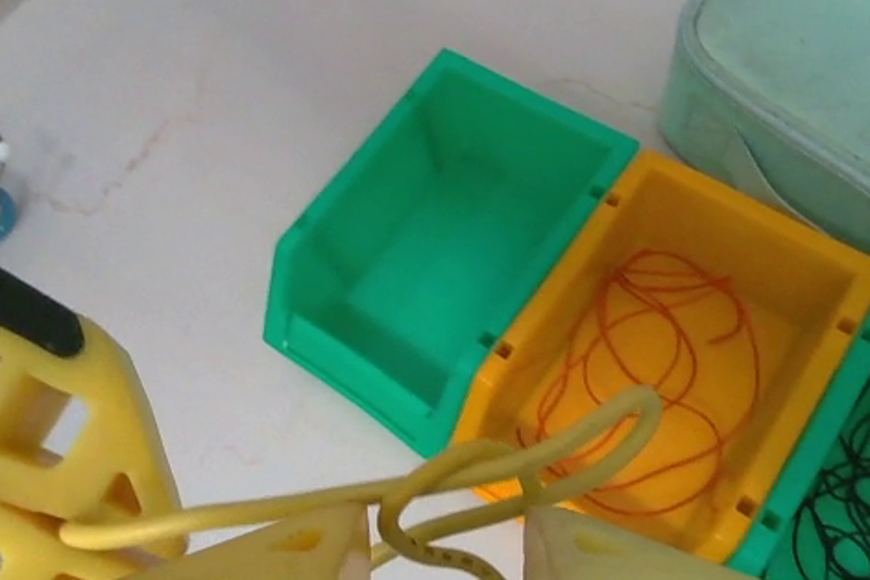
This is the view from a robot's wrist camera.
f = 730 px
Measured left/right from the fingertips, the orange bin near 689,290 sits 5.2 inches right.
Looking down the gripper's axis, the fingertips are behind the orange bin near 689,290 by 11.0 inches.
